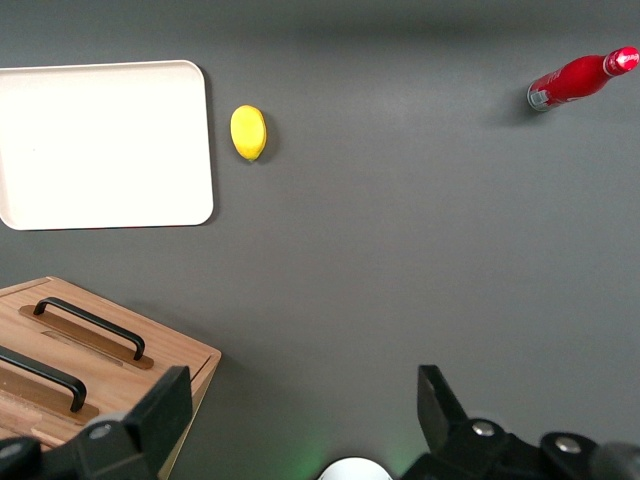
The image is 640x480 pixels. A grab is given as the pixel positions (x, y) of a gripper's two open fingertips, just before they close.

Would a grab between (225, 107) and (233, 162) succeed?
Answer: No

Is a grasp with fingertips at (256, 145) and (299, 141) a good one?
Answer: No

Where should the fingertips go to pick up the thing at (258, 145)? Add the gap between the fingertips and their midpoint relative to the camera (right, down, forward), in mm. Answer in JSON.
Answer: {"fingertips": [[229, 137], [273, 132]], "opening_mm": 73, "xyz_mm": [-121, -175, 637]}

